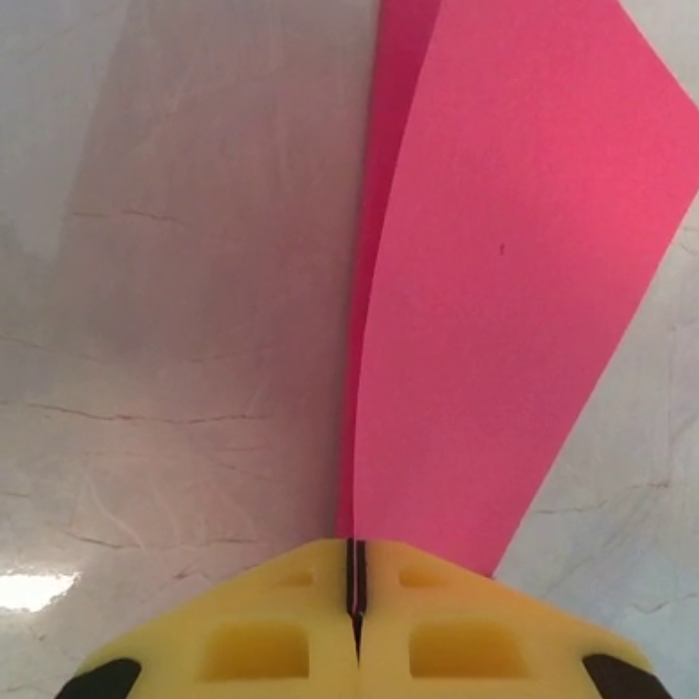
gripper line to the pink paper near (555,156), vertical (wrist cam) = 3 cm up
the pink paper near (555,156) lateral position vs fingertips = 5 cm right
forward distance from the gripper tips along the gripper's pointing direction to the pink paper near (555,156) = 10 cm
